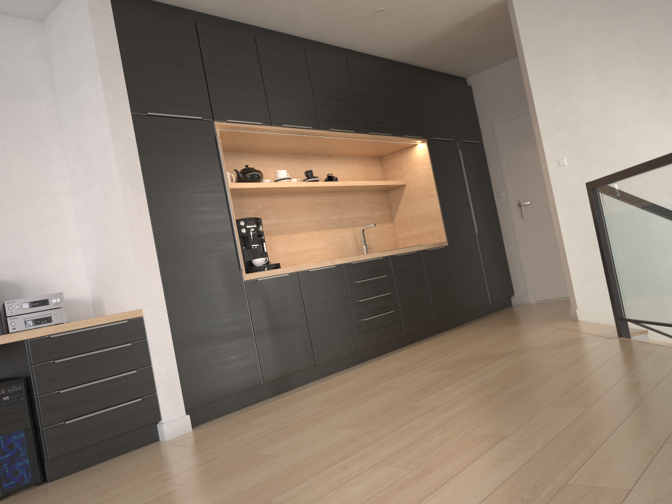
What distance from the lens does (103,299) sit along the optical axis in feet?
11.8

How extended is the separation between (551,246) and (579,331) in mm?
2339

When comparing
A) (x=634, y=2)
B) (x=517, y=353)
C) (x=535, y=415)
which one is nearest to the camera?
(x=535, y=415)

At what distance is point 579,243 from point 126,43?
362 centimetres

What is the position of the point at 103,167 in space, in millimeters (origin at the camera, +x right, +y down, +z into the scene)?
(-1372, -501, 3432)

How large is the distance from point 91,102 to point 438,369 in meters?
2.70

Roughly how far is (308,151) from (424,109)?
4.68 feet

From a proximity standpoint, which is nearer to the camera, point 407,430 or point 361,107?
point 407,430

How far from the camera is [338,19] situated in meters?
4.59

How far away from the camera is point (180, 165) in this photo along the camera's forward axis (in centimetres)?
365

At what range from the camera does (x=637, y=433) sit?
78.0 inches

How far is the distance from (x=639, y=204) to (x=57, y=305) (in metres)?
3.27

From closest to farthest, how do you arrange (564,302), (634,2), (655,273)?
(655,273) < (634,2) < (564,302)

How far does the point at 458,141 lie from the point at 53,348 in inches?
185

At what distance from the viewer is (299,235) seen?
5.14 metres

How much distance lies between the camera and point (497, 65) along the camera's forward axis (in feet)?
21.5

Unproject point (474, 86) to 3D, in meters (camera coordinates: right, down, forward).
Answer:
(1.60, -1.92, 6.76)

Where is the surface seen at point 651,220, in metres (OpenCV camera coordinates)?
(1.71, -0.17, 3.16)

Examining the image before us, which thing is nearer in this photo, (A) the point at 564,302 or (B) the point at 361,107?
(B) the point at 361,107

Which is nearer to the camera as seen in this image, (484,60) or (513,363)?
(513,363)

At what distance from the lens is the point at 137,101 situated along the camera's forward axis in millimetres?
3503

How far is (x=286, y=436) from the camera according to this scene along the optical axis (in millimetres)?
2847

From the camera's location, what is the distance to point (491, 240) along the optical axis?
648cm
